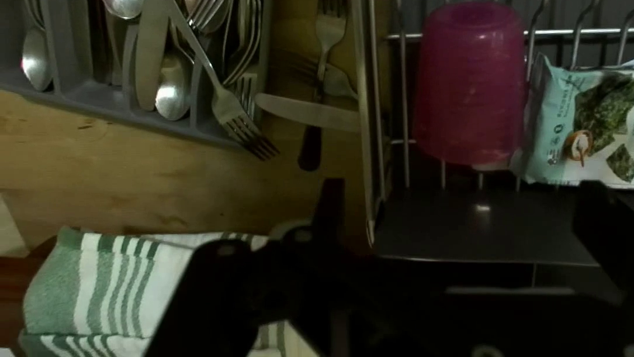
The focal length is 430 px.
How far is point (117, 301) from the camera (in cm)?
33.0
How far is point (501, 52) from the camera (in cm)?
23.5
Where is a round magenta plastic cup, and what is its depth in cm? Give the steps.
Pixel: (471, 85)
Opposite edges: (466, 164), (477, 1)
Size in pixels = √((477 − 466)² + (164 − 1)²) = 163 px
Real size ≈ 9.6 cm
Distance from the camera = focal length × real size ÷ size in pixels = 430 × 9.6 ÷ 163 = 25.3 cm
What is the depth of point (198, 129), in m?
0.381
